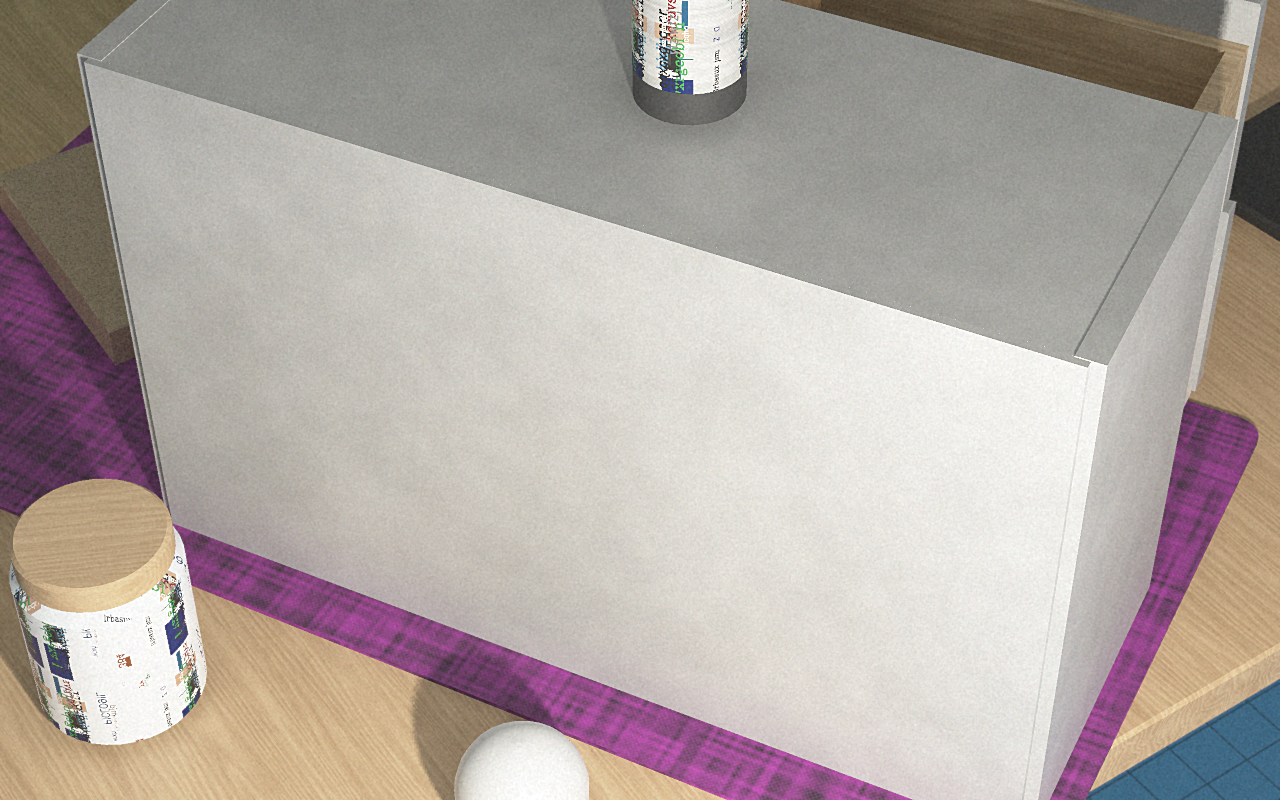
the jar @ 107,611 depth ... 1.048 metres.
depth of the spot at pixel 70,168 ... 1.371 metres.
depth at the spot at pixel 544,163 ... 0.969 metres.
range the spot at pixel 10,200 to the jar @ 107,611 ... 0.382 metres.
